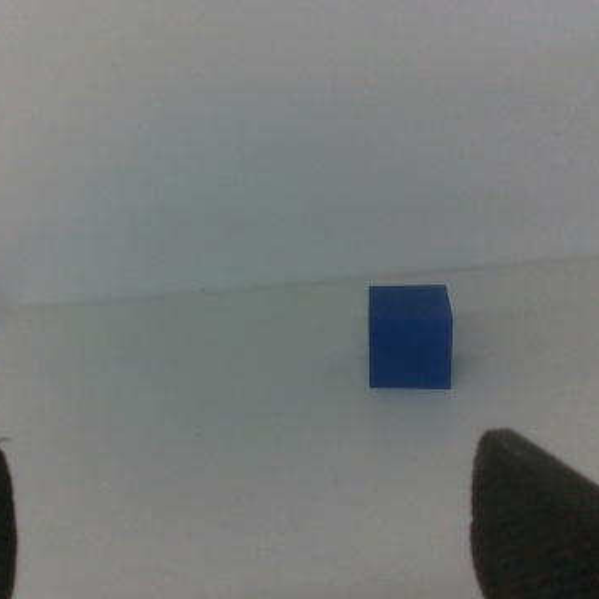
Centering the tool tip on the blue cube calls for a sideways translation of 0.118 m right.
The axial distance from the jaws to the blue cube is 0.327 m.
